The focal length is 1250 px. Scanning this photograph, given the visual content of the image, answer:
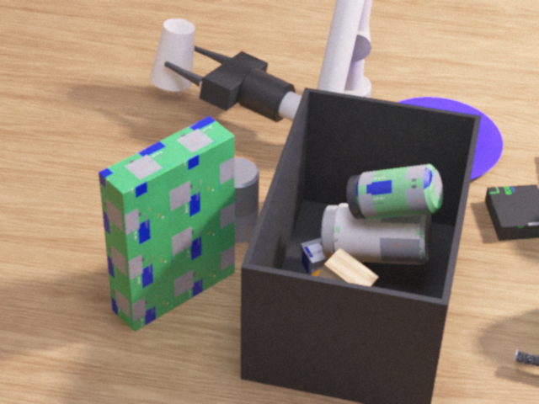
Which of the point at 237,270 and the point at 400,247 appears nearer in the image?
the point at 400,247

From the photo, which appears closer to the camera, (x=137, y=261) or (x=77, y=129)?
(x=137, y=261)

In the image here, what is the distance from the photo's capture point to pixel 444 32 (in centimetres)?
232.2

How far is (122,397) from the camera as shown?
1.68 m

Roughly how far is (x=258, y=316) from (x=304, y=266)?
26.0 centimetres

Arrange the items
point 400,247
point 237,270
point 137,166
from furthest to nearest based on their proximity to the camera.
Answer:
point 237,270, point 400,247, point 137,166

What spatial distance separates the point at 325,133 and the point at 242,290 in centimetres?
37.5

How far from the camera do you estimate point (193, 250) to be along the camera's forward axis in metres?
1.75

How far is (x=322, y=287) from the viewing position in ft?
5.08

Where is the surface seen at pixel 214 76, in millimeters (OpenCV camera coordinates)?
(-89, -204, 2021)

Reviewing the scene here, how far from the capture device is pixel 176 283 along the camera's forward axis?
1771mm

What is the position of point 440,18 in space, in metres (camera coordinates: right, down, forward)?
(0.322, -0.347, 2.356)

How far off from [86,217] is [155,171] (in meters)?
0.35

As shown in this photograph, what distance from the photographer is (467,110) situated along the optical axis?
2130 mm

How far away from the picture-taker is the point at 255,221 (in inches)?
74.33

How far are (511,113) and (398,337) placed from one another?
2.307 ft

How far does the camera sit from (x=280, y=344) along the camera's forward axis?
1641 mm
